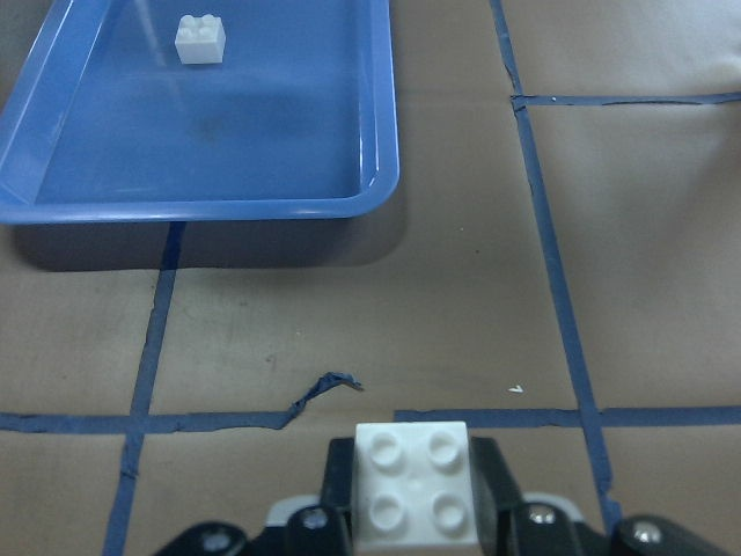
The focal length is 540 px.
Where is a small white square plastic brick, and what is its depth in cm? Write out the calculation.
Position in the image: (202, 37)
Opposite edges: (176, 38), (225, 38)
Size in the image = 225 - 176 = 49 px
True size ≈ 3.7 cm
Depth = focal length * true size / size in the image = 540 * 3.7 / 49 = 40.8 cm
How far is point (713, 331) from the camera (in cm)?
30.9
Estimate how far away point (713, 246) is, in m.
0.339
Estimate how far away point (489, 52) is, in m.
0.438
